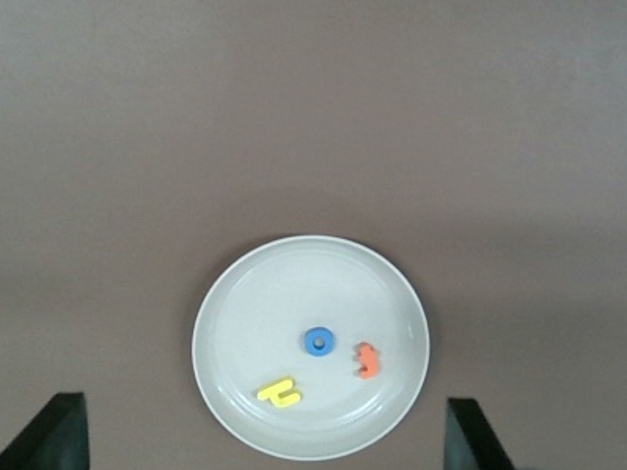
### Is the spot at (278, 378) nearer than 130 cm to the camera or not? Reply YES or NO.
YES

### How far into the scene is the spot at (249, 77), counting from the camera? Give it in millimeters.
Approximately 488 mm

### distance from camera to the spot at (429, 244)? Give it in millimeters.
Approximately 524 mm

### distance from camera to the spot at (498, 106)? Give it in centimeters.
Approximately 50.1 cm

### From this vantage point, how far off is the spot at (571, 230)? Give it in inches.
Approximately 20.7 in

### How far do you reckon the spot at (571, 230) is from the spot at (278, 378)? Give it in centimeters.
Approximately 28.4 cm

